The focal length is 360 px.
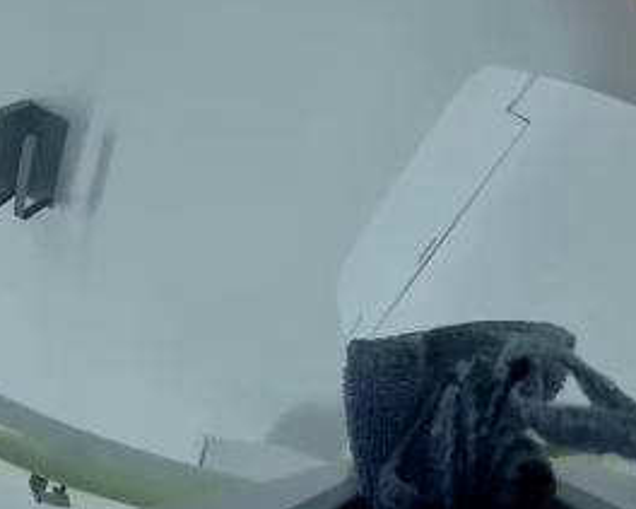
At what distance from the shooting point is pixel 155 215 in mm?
691

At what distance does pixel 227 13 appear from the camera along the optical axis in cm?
51.6

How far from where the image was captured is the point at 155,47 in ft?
1.785

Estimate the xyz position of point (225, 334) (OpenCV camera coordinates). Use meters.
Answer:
(-0.209, 0.172, 0.829)

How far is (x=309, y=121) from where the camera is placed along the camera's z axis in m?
0.595

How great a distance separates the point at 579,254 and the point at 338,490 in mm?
209

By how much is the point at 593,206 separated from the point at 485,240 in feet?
0.361

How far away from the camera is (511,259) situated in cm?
25.4

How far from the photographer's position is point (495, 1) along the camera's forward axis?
1.534ft

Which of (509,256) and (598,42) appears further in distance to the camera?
(598,42)

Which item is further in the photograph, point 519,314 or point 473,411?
point 519,314

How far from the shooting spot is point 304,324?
812 mm

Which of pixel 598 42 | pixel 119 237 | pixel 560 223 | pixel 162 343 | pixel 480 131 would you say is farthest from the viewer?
pixel 162 343

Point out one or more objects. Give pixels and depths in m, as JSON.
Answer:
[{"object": "dark cloth", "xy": [449, 442], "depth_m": 0.067}]

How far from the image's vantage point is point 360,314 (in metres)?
0.487

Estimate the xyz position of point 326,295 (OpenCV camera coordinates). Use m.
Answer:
(0.016, 0.085, 0.773)

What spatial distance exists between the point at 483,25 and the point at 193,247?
0.640m

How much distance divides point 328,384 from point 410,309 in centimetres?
61.7
